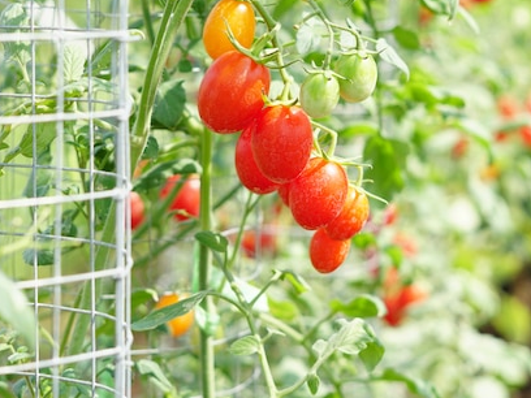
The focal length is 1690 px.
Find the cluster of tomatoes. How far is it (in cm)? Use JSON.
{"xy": [284, 132], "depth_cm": 71.7}
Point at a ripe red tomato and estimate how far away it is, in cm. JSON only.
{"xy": [232, 92], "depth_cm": 72.3}
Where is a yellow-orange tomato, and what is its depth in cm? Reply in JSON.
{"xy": [227, 24], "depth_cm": 72.8}
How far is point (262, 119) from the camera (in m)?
0.731
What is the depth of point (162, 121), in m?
0.815
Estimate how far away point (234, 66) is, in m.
0.724
